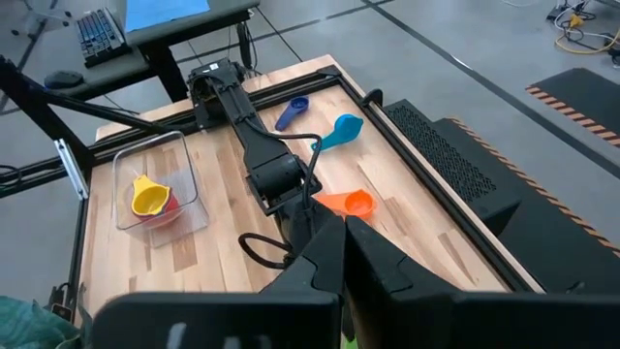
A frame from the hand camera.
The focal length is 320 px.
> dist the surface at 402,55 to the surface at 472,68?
Approx. 0.55 m
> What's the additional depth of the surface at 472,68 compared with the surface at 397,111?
Approx. 1.17 m
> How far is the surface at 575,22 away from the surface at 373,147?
Approx. 2.88 m
